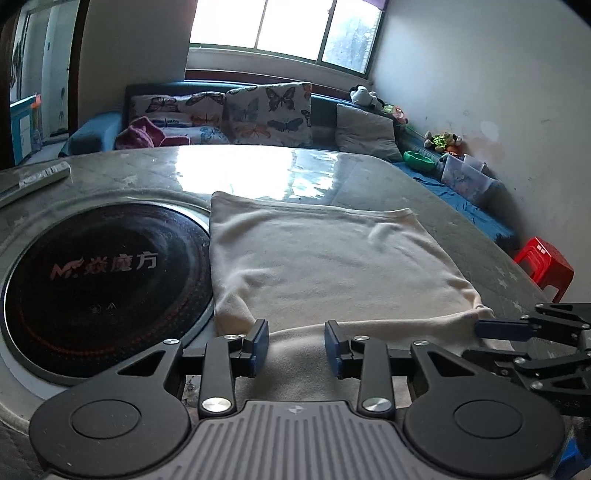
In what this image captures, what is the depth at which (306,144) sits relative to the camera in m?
1.83

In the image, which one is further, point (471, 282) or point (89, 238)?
point (471, 282)

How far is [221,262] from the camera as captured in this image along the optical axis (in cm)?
23.5

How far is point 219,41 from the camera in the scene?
1840mm

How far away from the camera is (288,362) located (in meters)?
0.15

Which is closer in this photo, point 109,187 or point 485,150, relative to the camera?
point 109,187

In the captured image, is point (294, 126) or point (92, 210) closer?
point (92, 210)

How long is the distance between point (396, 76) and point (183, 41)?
2.13 m

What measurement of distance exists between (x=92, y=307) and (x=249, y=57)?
2.61 m

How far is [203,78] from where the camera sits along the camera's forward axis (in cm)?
166.4

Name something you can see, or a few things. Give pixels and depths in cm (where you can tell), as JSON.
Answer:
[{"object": "window", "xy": [284, 26]}, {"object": "grey strip", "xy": [33, 177]}, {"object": "cooktop", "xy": [99, 284], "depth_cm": 19.2}]

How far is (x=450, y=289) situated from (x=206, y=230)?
27.9 centimetres

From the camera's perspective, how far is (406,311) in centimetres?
23.3

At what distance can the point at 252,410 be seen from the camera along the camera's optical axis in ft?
0.19

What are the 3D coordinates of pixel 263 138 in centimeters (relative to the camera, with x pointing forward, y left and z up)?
(166.9, 20.8, 79.6)

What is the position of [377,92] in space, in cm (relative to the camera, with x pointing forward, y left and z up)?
(257.3, -92.5, 187.7)

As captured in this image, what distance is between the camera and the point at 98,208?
270 mm

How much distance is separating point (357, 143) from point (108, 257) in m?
2.08
